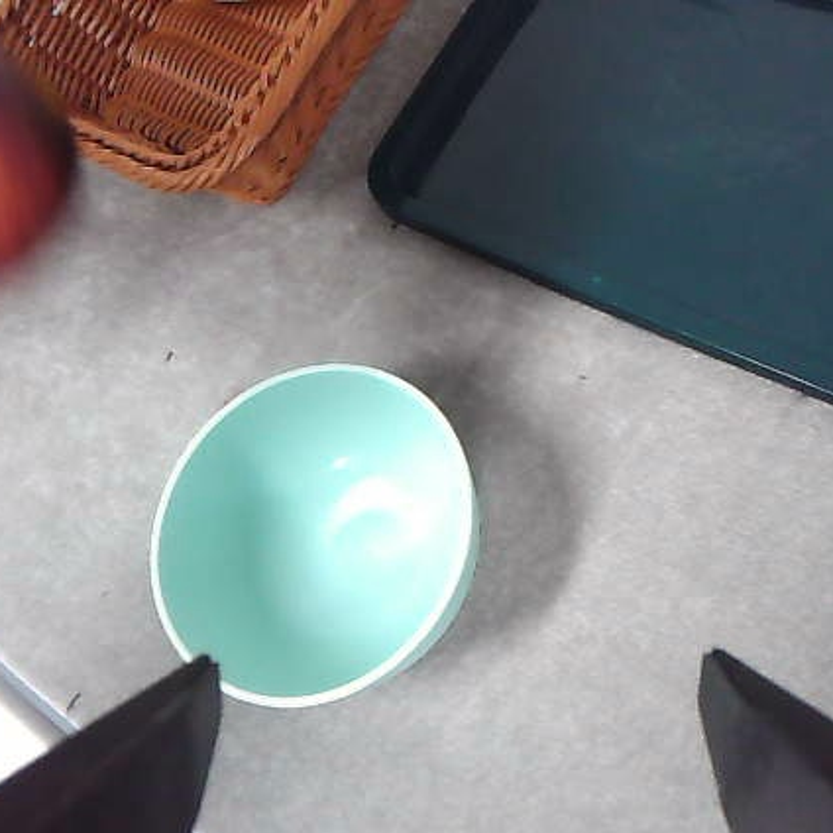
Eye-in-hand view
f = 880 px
Grasp planning: width of the bowl (inches)? Answer: 4.3 inches.
How far away from the viewer does the bowl sit (inches)? Answer: 13.4 inches.
